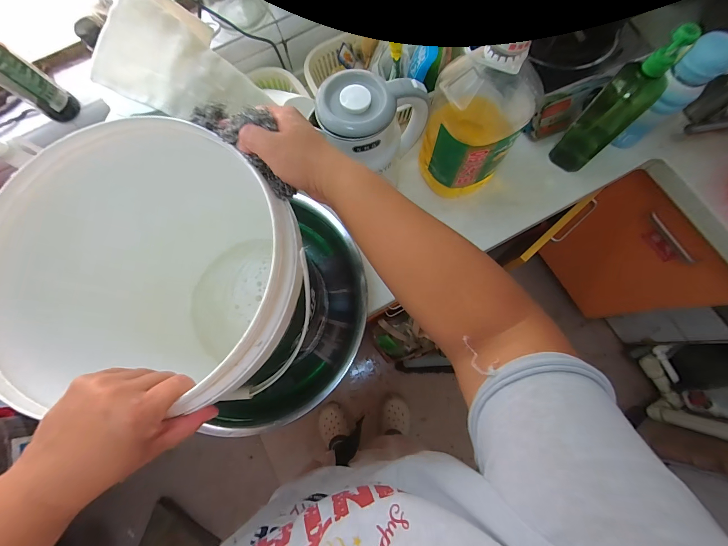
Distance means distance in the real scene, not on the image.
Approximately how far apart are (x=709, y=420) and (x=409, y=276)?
1.254m

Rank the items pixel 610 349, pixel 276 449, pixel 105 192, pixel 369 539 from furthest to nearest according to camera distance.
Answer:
1. pixel 276 449
2. pixel 610 349
3. pixel 105 192
4. pixel 369 539

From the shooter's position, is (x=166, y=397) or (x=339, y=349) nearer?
(x=166, y=397)

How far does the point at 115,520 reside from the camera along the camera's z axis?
1.200 meters

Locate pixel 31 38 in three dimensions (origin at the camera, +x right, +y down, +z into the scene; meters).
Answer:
(-0.652, -0.460, 0.603)

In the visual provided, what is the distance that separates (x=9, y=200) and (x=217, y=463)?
4.399 ft

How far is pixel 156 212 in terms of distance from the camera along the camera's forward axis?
0.509 meters

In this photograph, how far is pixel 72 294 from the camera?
41.3 cm

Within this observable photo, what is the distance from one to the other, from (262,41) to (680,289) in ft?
4.016

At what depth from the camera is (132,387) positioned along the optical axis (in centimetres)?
23.3

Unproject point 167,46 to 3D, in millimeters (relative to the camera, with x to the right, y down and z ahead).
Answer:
(-298, -343, 466)

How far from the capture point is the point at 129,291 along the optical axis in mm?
497

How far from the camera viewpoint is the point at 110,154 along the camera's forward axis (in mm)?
409

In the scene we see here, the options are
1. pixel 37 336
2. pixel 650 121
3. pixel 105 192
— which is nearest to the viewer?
pixel 37 336

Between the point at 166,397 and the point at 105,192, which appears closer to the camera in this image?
the point at 166,397

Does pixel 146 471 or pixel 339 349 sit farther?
pixel 146 471

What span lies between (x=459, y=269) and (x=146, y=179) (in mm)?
485

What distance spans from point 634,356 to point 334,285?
1.221 metres

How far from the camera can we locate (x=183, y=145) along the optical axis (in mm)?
508

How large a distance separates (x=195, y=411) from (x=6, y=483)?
11.5 cm

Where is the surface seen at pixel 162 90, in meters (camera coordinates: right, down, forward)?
(-0.299, -0.271, 0.457)

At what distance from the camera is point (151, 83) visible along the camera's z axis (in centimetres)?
46.8

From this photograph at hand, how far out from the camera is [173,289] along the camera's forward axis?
0.573 m
